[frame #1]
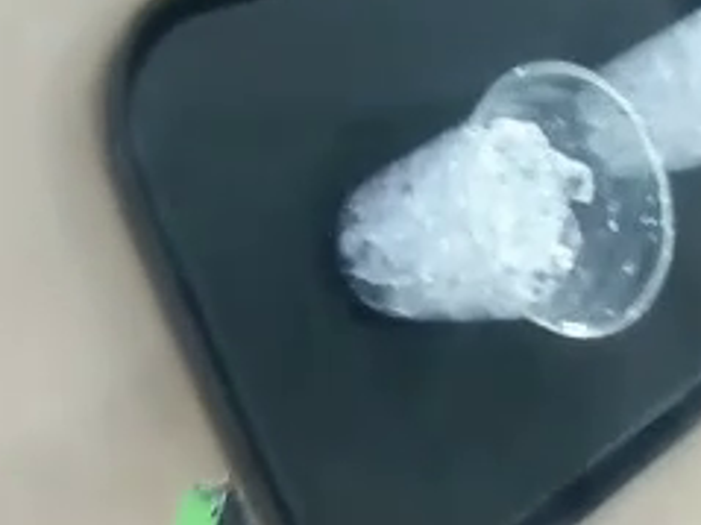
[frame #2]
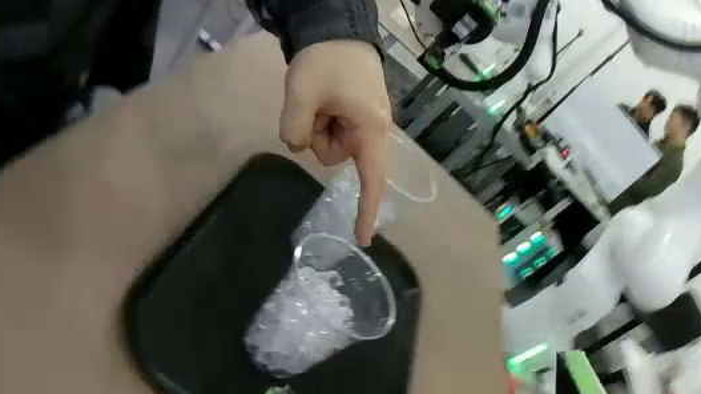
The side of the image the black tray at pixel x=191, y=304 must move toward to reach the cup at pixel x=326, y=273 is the right.
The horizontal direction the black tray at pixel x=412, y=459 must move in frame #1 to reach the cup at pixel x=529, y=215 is right.
